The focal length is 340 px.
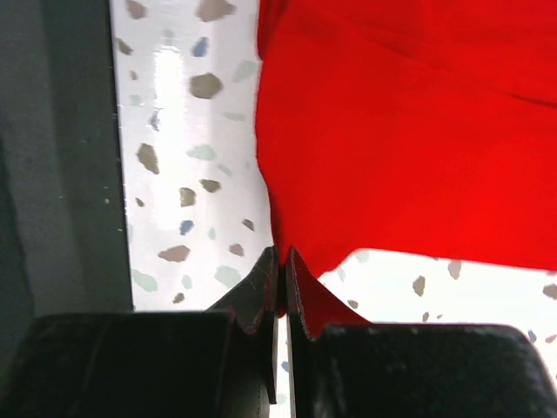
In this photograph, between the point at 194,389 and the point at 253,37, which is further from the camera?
the point at 253,37

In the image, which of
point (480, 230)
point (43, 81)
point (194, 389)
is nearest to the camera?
point (194, 389)

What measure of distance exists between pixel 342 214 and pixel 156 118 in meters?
0.130

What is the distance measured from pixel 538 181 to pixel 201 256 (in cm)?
24.3

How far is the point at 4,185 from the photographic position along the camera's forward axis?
0.202m

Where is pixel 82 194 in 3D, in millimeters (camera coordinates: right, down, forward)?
(-126, -12, 211)

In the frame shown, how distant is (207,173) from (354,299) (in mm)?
145

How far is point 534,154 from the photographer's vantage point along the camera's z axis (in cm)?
23.2

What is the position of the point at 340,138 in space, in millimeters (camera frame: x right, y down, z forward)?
(34, -47, 211)

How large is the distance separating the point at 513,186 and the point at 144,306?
27.6 cm

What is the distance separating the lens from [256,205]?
0.752 feet

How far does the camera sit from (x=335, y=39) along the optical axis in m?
0.193

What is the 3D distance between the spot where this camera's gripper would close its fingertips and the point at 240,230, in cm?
9.0

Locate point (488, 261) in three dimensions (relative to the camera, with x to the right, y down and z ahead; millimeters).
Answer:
(157, 37, 263)

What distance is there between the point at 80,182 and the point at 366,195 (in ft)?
0.591

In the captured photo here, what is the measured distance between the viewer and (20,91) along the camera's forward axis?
18.6 cm

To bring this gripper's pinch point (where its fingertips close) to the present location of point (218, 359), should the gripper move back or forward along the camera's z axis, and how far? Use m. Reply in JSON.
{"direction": "back", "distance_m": 0.114}

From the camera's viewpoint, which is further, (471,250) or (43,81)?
(471,250)

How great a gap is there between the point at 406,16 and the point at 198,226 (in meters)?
0.180

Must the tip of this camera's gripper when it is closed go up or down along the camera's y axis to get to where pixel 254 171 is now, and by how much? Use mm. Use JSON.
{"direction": "up", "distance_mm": 45}

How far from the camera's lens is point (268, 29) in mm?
192

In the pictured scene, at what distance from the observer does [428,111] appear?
21.4 centimetres

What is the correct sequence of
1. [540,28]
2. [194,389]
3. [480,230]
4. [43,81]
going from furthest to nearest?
[480,230], [540,28], [43,81], [194,389]

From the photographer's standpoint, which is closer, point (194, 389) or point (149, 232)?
point (194, 389)

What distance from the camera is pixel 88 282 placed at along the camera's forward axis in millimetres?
230

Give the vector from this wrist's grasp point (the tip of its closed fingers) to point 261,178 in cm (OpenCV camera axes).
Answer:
(-1.4, -4.1, 7.4)

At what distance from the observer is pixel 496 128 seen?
0.224 m
